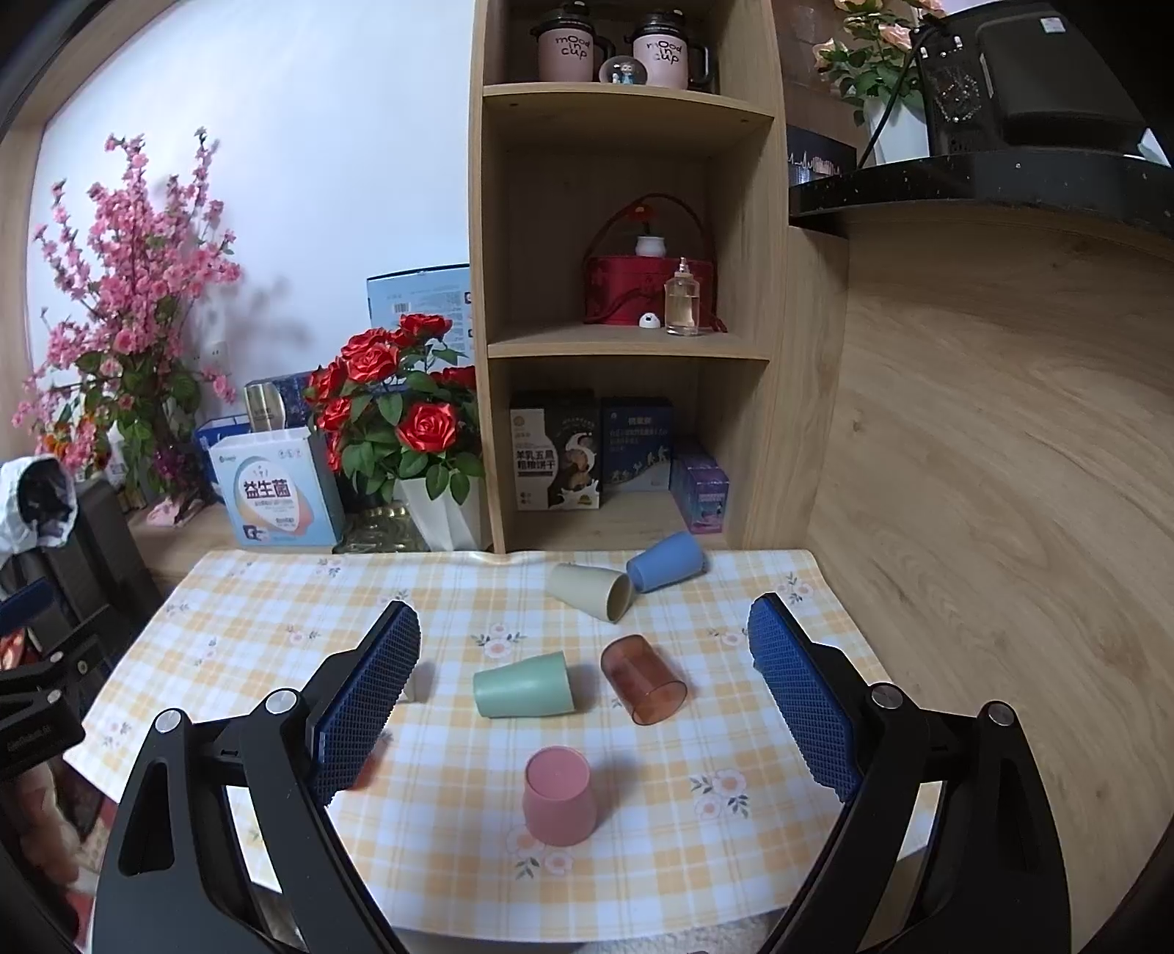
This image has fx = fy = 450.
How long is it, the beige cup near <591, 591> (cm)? Approximately 12.7 cm.
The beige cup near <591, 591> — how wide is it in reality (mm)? Approximately 66 mm.
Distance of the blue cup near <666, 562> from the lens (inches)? Approximately 26.1 in.
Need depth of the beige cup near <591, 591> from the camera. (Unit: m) Approximately 0.600 m.
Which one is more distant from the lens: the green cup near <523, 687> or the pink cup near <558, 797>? The green cup.
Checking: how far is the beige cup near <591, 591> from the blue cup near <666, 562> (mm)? Approximately 132 mm.
